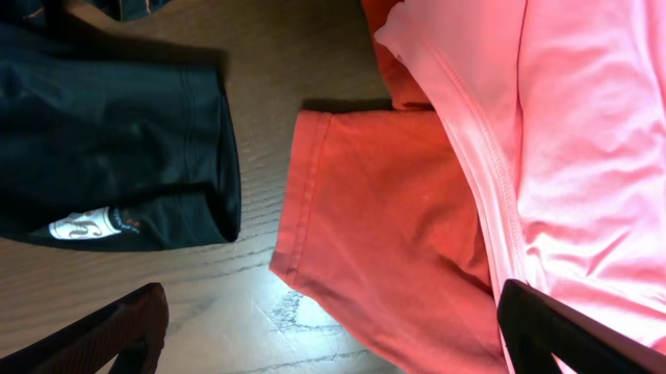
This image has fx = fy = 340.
State which side of the image the navy garment at [121, 178] should be moved toward to align with the gripper. Answer in JSON.
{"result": "right"}
Based on the image, should the gripper go right or left to line up with the pink shirt at [537, 72]? Answer in JSON.
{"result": "right"}
To reach the navy garment at [121, 178], which vertical direction in the picture must the pink shirt at [537, 72] travel? Answer in JSON.
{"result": "down"}
